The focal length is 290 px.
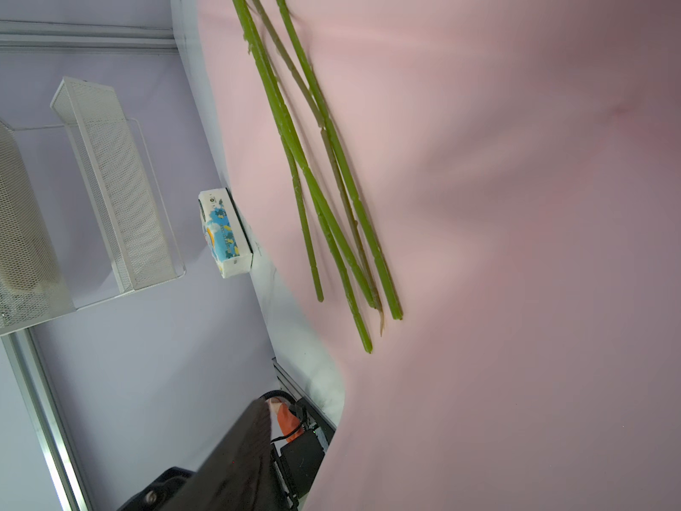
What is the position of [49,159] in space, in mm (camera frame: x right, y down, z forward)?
(-537, -166, 527)

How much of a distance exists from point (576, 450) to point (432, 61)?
5.57 inches

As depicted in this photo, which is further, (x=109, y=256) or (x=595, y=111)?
(x=109, y=256)

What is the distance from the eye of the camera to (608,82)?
0.07m

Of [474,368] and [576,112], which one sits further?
[474,368]

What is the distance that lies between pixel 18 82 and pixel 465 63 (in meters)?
0.80

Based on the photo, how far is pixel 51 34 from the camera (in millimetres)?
530

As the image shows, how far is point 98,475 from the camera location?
0.54 meters

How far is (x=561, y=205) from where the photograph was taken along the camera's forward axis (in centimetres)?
8.4

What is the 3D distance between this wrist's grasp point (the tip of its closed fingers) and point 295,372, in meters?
0.43

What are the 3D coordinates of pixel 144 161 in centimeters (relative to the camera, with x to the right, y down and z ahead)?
(-41.0, -18.5, 59.7)

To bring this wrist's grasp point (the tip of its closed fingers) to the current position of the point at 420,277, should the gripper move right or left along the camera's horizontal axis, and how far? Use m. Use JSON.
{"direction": "right", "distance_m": 0.041}

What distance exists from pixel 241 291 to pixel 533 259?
647 millimetres

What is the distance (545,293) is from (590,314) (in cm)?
1.3

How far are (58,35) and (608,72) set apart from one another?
2.750ft

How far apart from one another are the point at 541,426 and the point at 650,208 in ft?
0.28

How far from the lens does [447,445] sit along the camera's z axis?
7.3 cm

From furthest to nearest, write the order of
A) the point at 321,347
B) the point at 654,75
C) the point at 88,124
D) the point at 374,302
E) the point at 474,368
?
1. the point at 88,124
2. the point at 321,347
3. the point at 374,302
4. the point at 474,368
5. the point at 654,75

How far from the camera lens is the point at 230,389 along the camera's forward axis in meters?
0.65

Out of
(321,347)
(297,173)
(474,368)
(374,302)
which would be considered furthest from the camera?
(321,347)

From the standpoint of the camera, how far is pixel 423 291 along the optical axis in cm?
14.8

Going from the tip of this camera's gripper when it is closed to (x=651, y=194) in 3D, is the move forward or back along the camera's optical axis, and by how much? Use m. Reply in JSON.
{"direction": "back", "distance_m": 0.029}

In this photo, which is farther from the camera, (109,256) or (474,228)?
(109,256)

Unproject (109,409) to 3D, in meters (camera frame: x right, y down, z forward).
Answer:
(-0.439, 0.272, 0.554)

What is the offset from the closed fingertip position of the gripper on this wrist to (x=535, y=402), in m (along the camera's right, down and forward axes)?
(0.075, 0.005, 0.015)

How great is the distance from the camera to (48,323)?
521 mm

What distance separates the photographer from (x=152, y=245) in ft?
1.63
